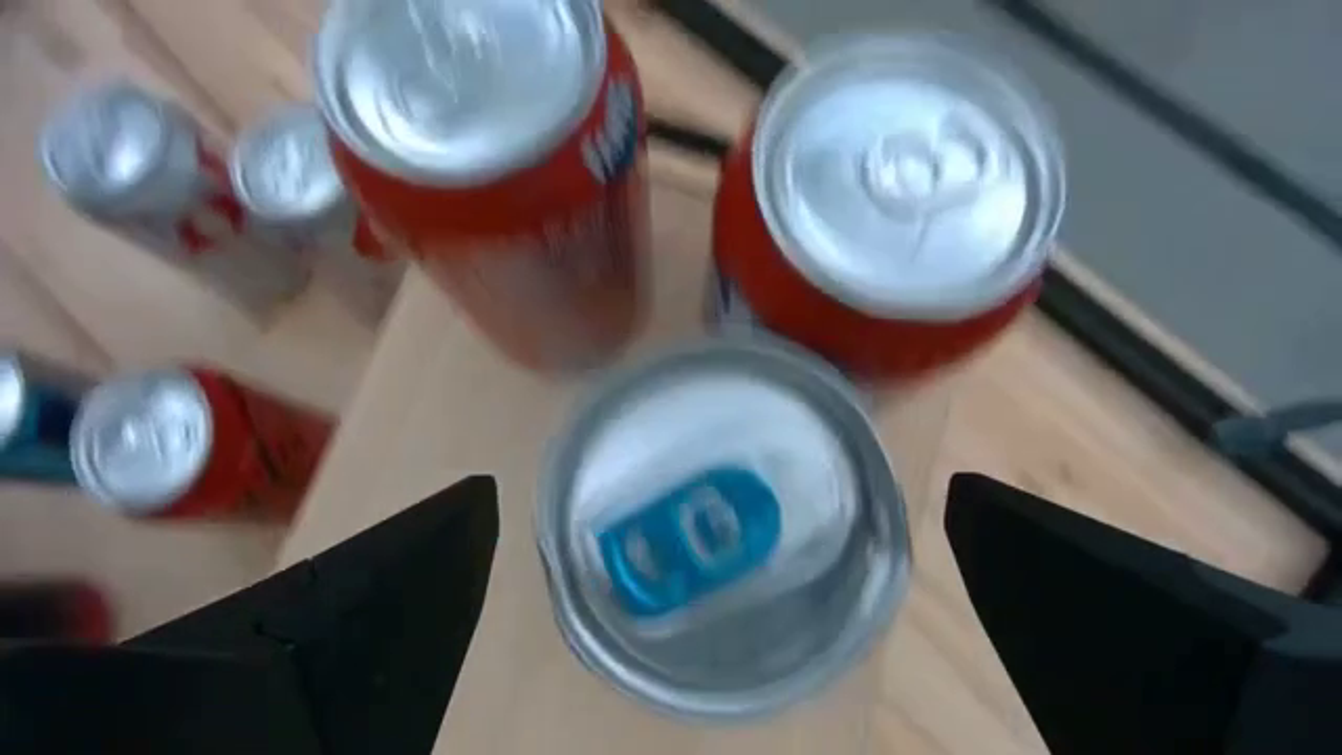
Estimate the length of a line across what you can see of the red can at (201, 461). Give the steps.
True size ≈ 5.8 cm
Edge pixels: (200, 517), (203, 368)
Apparent size = √((203 − 200)² + (517 − 368)²) = 149 px
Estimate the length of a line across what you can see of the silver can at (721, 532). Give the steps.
True size ≈ 6.2 cm
Edge pixels: (552, 594), (889, 471)
Apparent size = √((889 − 552)² + (594 − 471)²) = 359 px
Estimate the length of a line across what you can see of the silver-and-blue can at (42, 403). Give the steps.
True size ≈ 4.8 cm
Edge pixels: (37, 482), (46, 360)
Apparent size = √((46 − 37)² + (482 − 360)²) = 122 px
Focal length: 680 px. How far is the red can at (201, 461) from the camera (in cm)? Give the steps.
Depth = focal length × true size ÷ apparent size = 680 × 5.8 ÷ 149 = 26.5 cm
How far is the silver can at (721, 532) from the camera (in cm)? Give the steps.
Depth = focal length × true size ÷ apparent size = 680 × 6.2 ÷ 359 = 11.7 cm
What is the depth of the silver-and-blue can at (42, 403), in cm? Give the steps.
Depth = focal length × true size ÷ apparent size = 680 × 4.8 ÷ 122 = 26.8 cm
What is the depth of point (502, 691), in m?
0.213
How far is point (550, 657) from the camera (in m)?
0.215
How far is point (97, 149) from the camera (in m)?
0.288
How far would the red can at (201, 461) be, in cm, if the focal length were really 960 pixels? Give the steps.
Depth = focal length × true size ÷ apparent size = 960 × 5.8 ÷ 149 = 37.4 cm
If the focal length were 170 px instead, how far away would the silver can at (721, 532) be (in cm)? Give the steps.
Depth = focal length × true size ÷ apparent size = 170 × 6.2 ÷ 359 = 2.9 cm
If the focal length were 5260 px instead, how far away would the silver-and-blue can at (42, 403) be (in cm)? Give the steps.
Depth = focal length × true size ÷ apparent size = 5260 × 4.8 ÷ 122 = 207.0 cm
